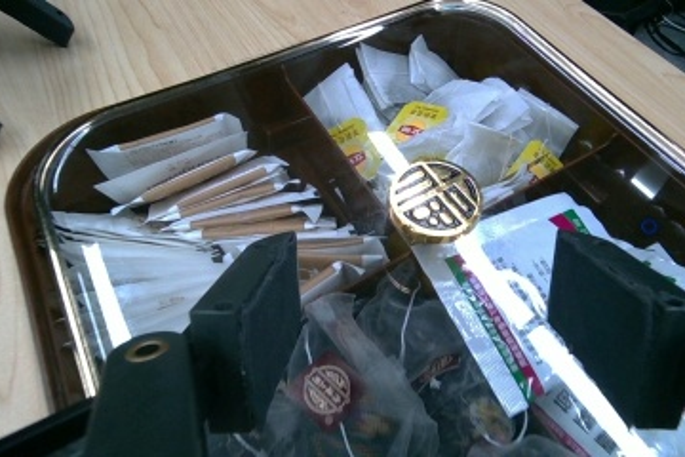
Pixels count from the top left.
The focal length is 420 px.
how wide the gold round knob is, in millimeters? 36 millimeters
